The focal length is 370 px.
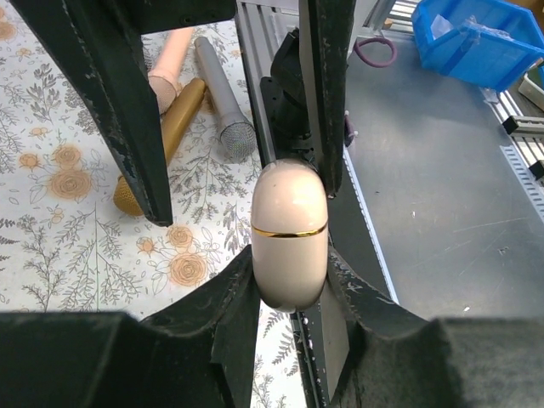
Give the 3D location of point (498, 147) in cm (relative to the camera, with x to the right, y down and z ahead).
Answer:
(43.4, -10.8, 67.0)

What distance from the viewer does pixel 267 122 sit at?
0.559 m

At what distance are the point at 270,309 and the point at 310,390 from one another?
0.094 m

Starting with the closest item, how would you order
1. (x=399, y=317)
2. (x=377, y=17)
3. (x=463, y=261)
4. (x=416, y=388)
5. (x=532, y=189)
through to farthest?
(x=416, y=388) < (x=399, y=317) < (x=463, y=261) < (x=532, y=189) < (x=377, y=17)

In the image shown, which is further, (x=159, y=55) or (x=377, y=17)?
(x=377, y=17)

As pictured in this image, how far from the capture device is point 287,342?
1.312ft

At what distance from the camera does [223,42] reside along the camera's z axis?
635mm

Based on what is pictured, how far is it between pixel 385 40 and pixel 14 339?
33.55 inches

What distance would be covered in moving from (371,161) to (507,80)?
442mm

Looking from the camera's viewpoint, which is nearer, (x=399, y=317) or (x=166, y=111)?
(x=399, y=317)

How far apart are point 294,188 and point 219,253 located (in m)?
0.350

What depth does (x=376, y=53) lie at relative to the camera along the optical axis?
2.398 feet

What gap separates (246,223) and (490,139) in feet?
1.720

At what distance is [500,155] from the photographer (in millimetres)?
660

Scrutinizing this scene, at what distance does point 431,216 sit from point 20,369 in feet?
1.878

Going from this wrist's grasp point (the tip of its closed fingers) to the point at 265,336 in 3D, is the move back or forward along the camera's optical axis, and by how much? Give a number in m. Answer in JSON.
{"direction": "forward", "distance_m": 0.250}

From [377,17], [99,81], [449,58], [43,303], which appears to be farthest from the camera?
[377,17]

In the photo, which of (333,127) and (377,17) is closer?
(333,127)

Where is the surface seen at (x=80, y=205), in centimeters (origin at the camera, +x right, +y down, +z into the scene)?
(-21.8, 0.2, 42.9)

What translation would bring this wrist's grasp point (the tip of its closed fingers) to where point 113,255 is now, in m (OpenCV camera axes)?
(-0.180, 0.036, 0.259)

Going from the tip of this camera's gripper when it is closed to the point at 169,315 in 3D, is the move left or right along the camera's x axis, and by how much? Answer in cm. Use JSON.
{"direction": "left", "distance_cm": 2.9}

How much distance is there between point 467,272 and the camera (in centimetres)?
50.2

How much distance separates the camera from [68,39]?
92mm

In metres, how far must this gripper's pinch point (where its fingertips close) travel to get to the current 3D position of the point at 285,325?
0.285

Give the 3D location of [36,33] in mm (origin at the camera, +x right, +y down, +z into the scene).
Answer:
(-56, -41, 91)

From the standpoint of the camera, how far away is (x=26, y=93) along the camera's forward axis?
19.33 inches

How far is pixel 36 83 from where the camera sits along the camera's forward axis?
503 mm
